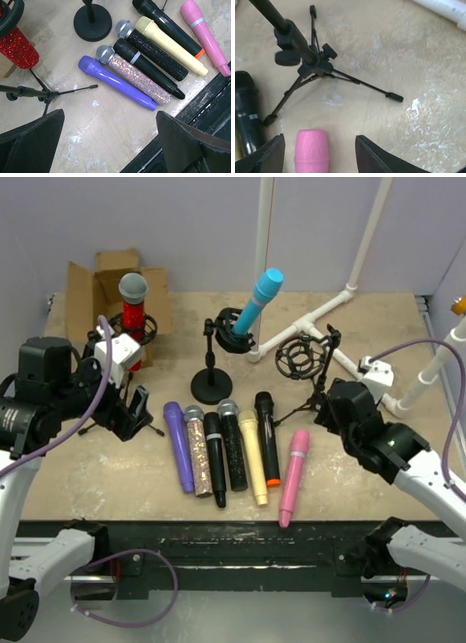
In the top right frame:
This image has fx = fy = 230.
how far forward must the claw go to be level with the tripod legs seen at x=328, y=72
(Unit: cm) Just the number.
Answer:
14.0
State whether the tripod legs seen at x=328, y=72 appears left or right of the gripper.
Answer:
right
